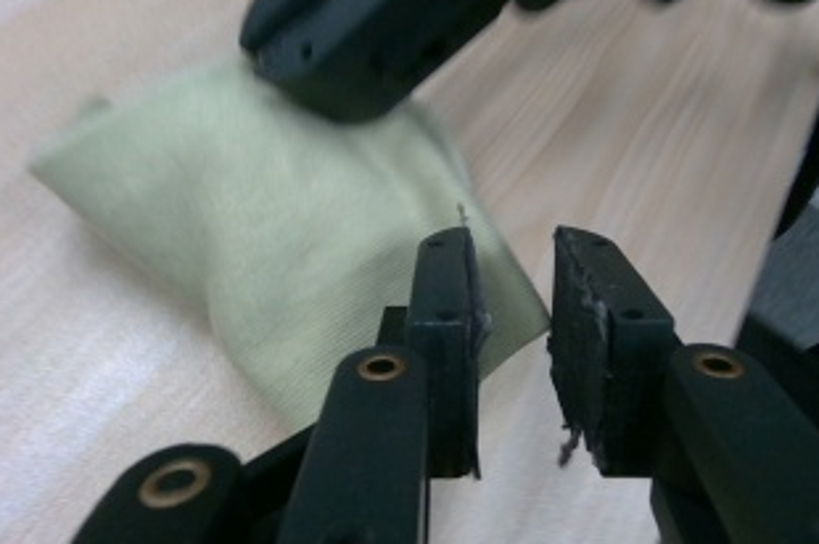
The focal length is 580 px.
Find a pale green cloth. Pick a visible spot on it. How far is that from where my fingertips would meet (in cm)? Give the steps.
Where the fingertips would meet: pixel (516, 273), depth ~ 11.4 cm
Pale green cloth: pixel (270, 207), depth ~ 10.3 cm
Forward = object depth - fingertip depth = 10.3 - 11.4 = -1.1 cm
Right of the fingertips ~ -4.5 cm
Down from the fingertips ~ -1.3 cm
Distance = sqrt(forward**2 + right**2 + down**2) = sqrt((-1.1)**2 + (-4.5)**2 + (-1.3)**2) = 4.8 cm
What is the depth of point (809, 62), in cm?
22.5
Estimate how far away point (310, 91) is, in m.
0.10
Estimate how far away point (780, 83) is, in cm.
21.4
